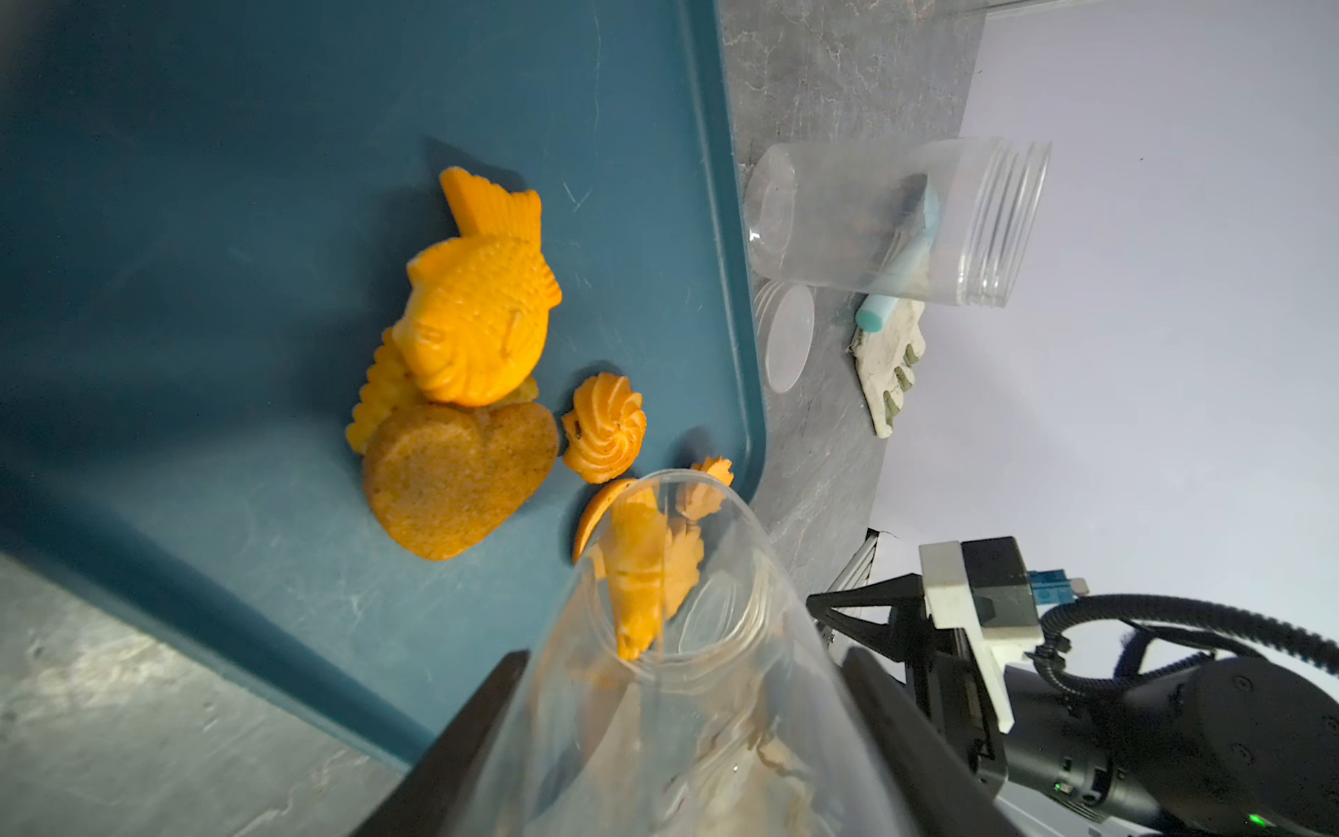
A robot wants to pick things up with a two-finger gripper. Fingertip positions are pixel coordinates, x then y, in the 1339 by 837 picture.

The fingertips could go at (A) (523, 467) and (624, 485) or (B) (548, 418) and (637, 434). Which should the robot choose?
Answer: B

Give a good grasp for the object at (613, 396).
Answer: [[551, 340], [640, 476]]

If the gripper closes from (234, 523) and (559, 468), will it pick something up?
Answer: Yes

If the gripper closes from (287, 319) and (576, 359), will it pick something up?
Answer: Yes

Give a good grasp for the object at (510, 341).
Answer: [[324, 349], [555, 386]]

